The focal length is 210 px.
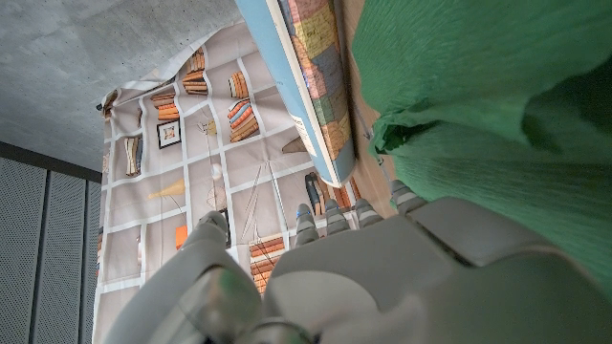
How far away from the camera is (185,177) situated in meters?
0.74

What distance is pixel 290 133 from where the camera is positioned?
0.72 metres

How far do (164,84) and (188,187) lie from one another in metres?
0.47

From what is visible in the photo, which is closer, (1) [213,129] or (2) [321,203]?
(2) [321,203]

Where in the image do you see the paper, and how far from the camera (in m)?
(478, 114), 0.067 m

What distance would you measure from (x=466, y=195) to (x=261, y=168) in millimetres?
592

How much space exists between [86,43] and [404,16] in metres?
1.19

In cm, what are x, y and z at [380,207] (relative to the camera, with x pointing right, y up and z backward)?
(16.3, -5.8, -44.0)

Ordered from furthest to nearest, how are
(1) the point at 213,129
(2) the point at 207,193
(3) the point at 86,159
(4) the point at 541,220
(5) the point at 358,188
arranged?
1. (3) the point at 86,159
2. (1) the point at 213,129
3. (2) the point at 207,193
4. (5) the point at 358,188
5. (4) the point at 541,220

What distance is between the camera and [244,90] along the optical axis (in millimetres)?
815

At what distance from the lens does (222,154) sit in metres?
0.74

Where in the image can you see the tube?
(306,66)

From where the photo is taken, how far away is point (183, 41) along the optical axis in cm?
93.7

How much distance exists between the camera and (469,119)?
72 millimetres

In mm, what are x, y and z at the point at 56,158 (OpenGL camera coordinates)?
(-1457, 105, -1268)

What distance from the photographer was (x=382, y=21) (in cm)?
18.6

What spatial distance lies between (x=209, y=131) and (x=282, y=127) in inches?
10.96

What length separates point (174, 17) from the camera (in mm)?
851

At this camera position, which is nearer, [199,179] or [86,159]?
[199,179]
